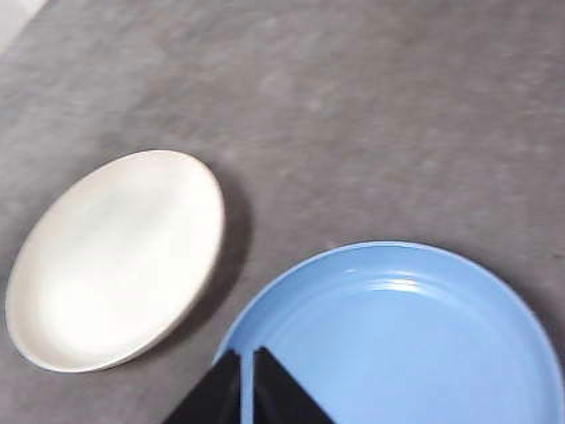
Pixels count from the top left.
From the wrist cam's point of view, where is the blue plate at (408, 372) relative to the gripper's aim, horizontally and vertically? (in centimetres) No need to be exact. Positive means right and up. [+9, -14]
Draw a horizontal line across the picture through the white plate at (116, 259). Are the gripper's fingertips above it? no
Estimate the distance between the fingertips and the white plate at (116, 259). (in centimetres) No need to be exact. 40
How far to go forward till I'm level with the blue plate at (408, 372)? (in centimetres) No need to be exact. 19
